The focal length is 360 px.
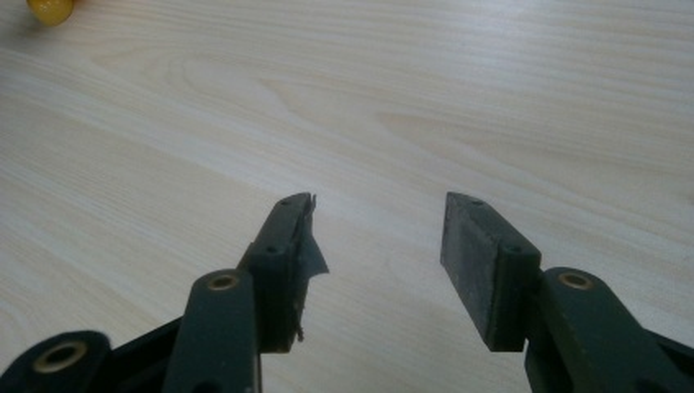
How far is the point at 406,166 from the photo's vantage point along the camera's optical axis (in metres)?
0.184

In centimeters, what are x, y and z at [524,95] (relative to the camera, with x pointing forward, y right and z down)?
(18.9, 9.5, -5.4)

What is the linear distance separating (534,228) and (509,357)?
5.6cm

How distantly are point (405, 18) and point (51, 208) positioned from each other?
0.256m

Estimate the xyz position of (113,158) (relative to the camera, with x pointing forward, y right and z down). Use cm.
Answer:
(23.0, -15.1, -2.5)

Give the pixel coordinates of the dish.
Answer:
(49, 7)

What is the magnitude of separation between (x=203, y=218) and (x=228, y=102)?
0.082m

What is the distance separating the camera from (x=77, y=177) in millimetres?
229

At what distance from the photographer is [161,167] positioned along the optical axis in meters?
0.217

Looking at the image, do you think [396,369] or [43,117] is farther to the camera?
[43,117]

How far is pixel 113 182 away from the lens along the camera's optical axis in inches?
8.66

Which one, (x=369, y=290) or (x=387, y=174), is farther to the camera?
(x=387, y=174)

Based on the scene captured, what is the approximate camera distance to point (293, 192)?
19.0 centimetres

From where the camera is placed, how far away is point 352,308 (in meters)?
0.156

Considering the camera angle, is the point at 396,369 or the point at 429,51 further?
the point at 429,51

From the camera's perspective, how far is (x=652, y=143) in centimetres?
16.3

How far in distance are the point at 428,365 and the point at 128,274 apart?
0.157 m

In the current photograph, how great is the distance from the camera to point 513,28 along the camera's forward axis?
0.696 ft
